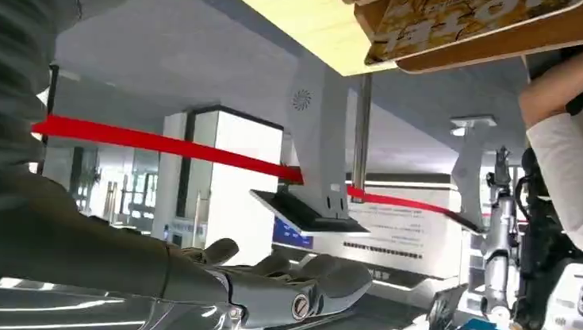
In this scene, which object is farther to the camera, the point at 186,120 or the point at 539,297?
the point at 186,120

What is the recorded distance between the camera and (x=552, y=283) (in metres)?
1.494

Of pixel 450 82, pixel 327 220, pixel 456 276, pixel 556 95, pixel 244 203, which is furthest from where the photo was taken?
pixel 456 276

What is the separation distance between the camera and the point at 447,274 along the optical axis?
251.35 inches

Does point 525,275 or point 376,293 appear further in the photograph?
point 376,293

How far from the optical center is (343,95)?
1.489 meters

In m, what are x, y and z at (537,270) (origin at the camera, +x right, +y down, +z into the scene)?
(1.104, 0.477, 1.564)

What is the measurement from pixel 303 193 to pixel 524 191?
1.155m

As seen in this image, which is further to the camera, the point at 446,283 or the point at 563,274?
the point at 446,283

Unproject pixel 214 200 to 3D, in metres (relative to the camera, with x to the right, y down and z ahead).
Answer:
(-0.795, 0.365, 3.503)

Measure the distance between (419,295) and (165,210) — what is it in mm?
5140

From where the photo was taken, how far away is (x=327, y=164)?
1.368 meters

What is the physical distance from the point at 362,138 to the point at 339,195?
0.653 metres

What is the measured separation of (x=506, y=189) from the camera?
1.623 meters

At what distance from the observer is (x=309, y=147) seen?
1.380m

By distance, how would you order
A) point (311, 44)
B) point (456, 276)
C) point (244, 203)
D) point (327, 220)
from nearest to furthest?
1. point (311, 44)
2. point (327, 220)
3. point (244, 203)
4. point (456, 276)

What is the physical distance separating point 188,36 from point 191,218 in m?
2.037

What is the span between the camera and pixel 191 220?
11.690 feet

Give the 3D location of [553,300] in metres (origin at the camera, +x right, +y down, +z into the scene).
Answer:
(1.110, 0.576, 1.477)

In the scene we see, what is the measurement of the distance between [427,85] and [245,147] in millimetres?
2060

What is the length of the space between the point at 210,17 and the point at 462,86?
1.722 m

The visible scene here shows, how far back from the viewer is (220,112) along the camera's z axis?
140.97 inches

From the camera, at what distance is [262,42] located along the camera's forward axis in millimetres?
2105
